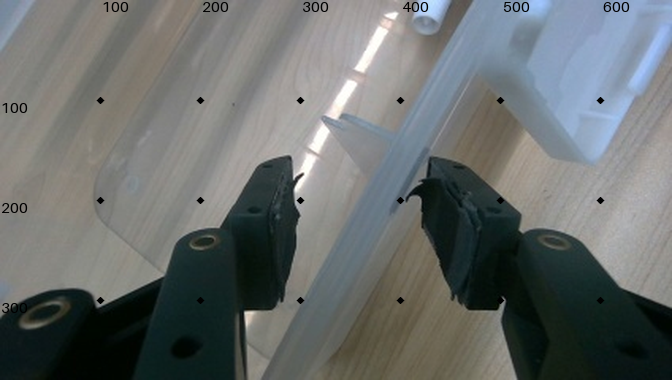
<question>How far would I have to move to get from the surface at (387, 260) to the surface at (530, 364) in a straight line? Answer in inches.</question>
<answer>Approx. 3.5 inches</answer>
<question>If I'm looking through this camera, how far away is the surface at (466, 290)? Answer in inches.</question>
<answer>Approx. 3.2 inches</answer>
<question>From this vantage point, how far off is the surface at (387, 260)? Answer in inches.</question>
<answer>Approx. 6.0 inches</answer>
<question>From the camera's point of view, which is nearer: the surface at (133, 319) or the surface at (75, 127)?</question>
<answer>The surface at (133, 319)</answer>
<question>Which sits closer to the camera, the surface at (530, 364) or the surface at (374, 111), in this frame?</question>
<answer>The surface at (530, 364)</answer>
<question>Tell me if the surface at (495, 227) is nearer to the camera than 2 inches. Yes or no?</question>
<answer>No</answer>
